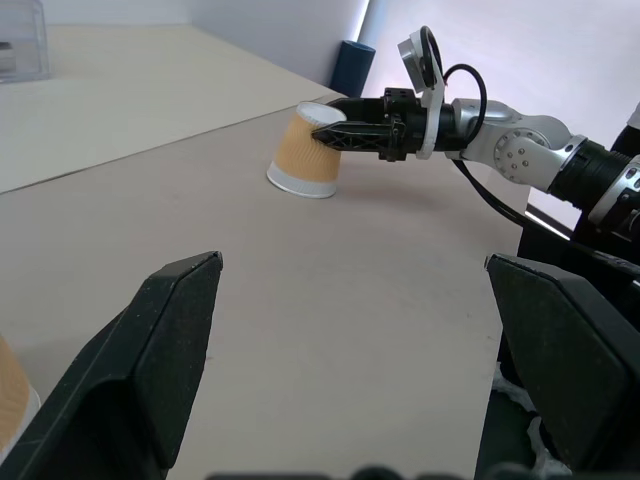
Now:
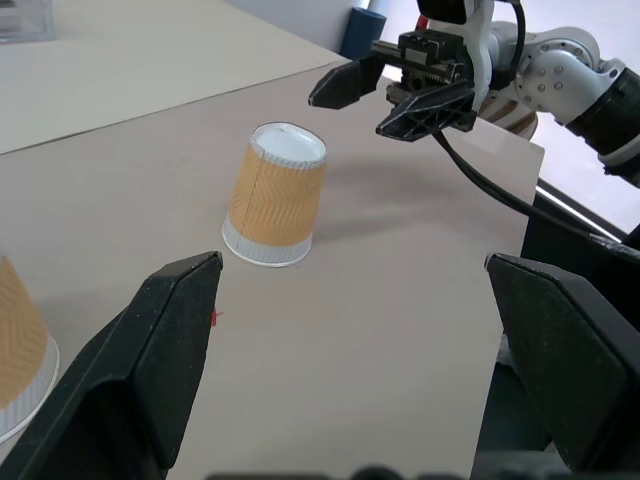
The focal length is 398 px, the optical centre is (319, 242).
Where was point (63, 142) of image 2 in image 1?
[52, 178]
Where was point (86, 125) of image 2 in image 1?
[76, 161]
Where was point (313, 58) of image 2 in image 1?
[306, 93]
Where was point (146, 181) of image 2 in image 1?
[131, 216]
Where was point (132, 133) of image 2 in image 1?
[120, 168]
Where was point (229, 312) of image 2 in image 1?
hidden
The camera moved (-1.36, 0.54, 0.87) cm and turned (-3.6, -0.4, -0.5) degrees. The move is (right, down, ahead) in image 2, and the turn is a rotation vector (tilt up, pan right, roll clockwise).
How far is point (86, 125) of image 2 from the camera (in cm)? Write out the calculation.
Match in image 1: (76, 161)
Lens distortion: small
With the camera's turn undone = (76, 161) rotated by (3.6, 0.4, 0.5) degrees = (77, 133)
Shift in x = 77 − 86 = -9 px, too small to triangulate
Depth by eye ≈ 35.3 cm
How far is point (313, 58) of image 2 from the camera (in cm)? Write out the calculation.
Match in image 1: (306, 93)
Lens distortion: small
With the camera's turn undone = (306, 93) rotated by (3.6, 0.4, 0.5) degrees = (310, 64)
Shift in y = 64 − 58 = 6 px, too small to triangulate
Depth by eye ≈ 66.6 cm
